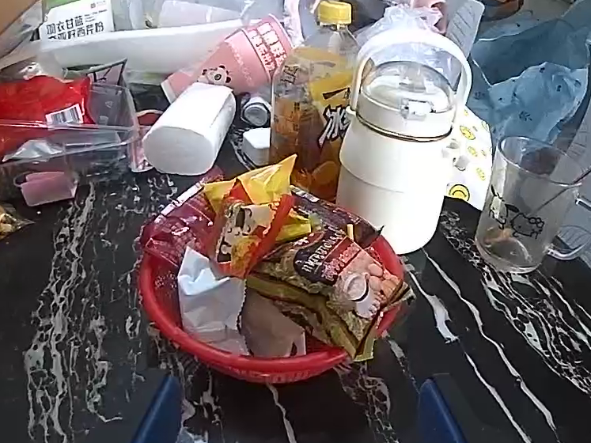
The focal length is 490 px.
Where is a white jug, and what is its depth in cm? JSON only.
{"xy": [396, 160], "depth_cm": 36.9}
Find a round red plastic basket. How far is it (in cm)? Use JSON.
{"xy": [159, 292], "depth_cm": 31.3}
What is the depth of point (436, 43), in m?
0.330
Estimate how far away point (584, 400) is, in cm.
31.8
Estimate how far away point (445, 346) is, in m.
0.358
